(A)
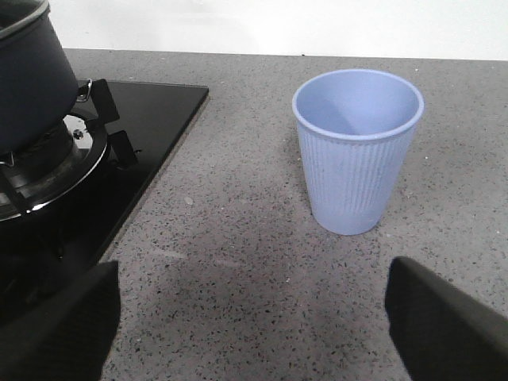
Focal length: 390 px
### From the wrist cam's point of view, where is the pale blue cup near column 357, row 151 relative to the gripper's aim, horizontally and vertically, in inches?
2.4 inches right and 0.3 inches up

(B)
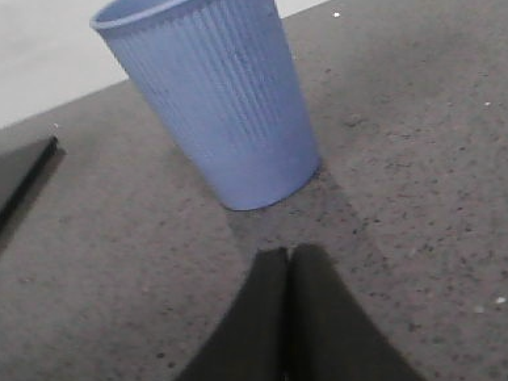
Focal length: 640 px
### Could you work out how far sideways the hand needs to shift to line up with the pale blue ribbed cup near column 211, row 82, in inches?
1.3 inches left

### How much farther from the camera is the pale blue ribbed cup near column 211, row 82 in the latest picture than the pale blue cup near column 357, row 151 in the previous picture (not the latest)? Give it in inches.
1.4 inches

